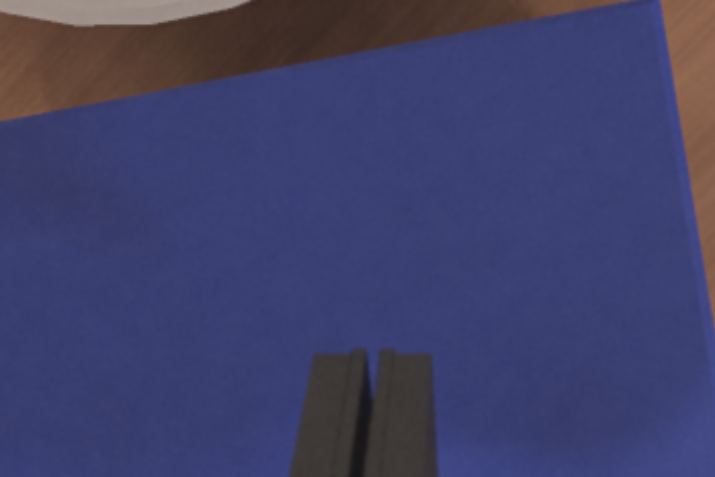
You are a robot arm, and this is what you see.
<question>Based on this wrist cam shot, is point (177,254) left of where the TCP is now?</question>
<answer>Yes</answer>
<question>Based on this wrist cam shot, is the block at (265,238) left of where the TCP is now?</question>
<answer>Yes</answer>
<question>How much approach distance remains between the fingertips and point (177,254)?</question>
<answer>Approx. 3.6 centimeters</answer>
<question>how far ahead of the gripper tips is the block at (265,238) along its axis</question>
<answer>Approx. 3.6 centimeters</answer>
